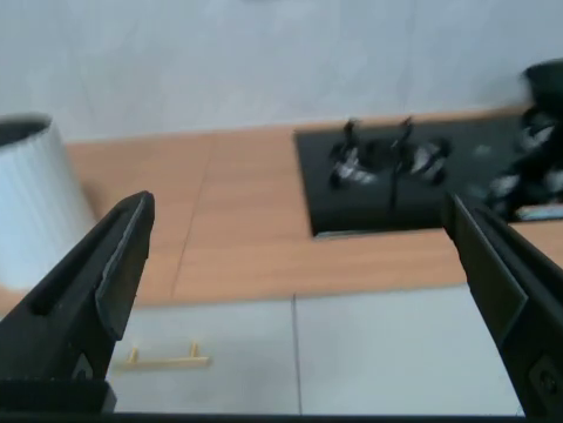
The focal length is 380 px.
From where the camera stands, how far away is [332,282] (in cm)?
50.1

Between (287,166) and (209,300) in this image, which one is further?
(287,166)

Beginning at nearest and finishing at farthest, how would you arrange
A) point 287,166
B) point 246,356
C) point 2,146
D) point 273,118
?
point 2,146, point 246,356, point 287,166, point 273,118

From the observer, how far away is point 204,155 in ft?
2.815

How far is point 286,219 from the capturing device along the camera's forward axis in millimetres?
622

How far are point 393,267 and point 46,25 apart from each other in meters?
0.908

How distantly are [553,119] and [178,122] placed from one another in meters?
0.827

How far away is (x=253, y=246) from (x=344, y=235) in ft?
0.446

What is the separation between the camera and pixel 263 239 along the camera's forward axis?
584mm

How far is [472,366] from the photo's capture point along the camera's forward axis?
2.105 feet

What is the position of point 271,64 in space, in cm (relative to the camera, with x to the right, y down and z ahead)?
(-2.5, -35.3, 91.8)

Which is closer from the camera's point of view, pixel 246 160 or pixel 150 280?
pixel 150 280

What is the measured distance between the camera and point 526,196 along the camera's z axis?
0.630 meters

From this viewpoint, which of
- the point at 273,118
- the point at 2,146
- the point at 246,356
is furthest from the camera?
the point at 273,118

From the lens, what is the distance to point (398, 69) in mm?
944

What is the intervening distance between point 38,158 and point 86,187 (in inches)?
12.61

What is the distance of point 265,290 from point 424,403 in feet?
1.332

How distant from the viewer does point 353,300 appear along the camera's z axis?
0.517m

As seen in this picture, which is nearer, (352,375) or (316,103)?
(352,375)

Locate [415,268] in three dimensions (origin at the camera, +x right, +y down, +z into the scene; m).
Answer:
(0.178, 0.076, 0.512)

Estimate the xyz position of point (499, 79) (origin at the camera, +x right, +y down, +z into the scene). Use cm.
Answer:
(55.0, -33.4, 97.6)

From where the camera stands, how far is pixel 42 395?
70 millimetres

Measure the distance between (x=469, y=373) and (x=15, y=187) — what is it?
0.737 m
